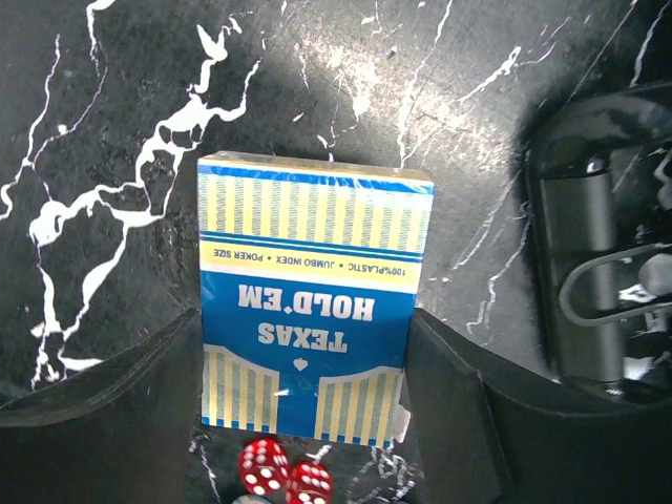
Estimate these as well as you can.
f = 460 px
Query: Which is at less depth: pixel <201, 46> or pixel <612, 373>?
Result: pixel <201, 46>
Query: Which is at less depth: pixel <633, 191> or pixel <382, 317>?
Result: pixel <382, 317>
Query: What distance separates pixel <571, 191> from the camera?
Result: 166 mm
Query: Work out how far pixel <527, 142> is from the camera's viewpoint.
Result: 180 mm
Query: Find the distance between pixel <207, 78> and the camera.
Result: 163 mm
Query: So how far is pixel <633, 191> from pixel <382, 317>?
Result: 127 mm
